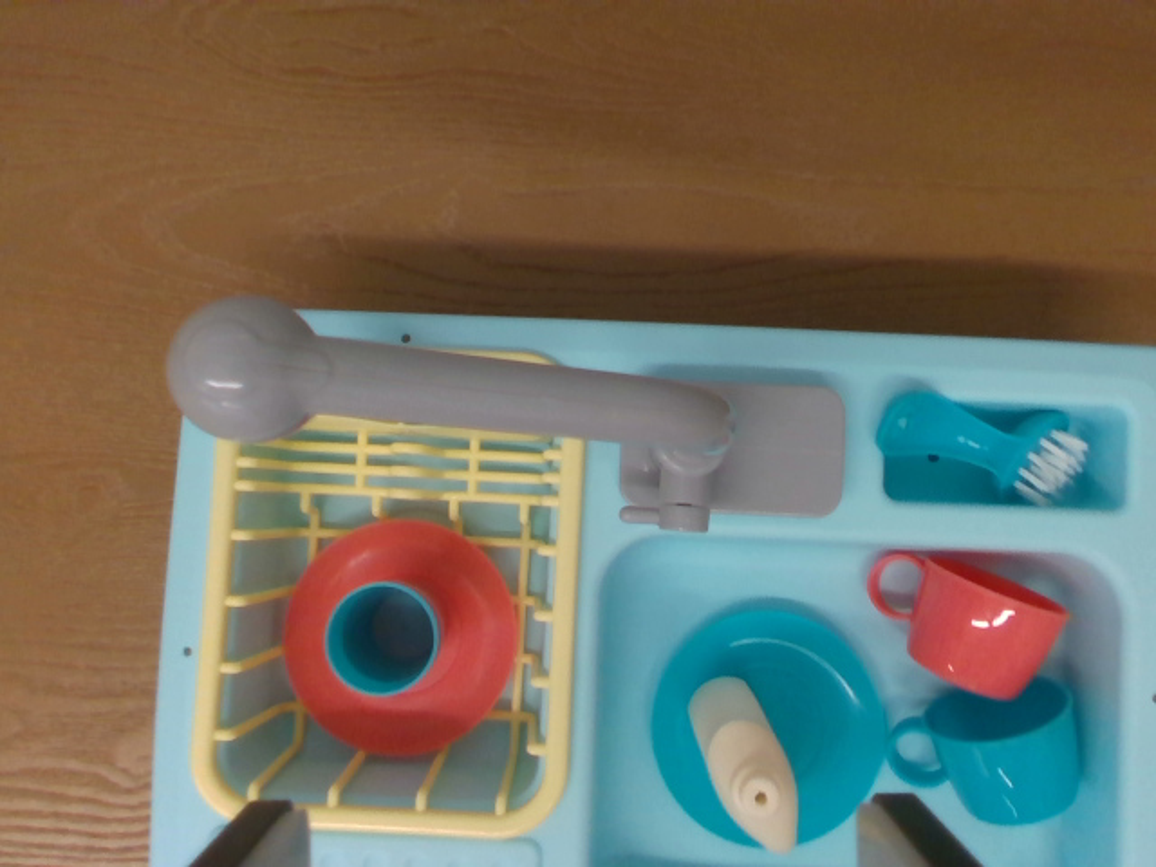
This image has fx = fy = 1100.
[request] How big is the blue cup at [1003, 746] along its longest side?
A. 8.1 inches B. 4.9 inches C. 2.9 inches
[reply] C
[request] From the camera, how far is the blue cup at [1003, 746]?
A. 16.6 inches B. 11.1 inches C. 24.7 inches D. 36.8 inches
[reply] A
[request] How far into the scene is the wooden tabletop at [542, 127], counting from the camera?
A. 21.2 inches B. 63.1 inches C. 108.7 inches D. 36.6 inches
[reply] A
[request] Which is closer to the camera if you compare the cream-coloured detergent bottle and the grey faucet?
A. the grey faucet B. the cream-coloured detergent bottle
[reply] A
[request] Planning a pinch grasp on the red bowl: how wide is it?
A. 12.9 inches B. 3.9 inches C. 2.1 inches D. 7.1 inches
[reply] B
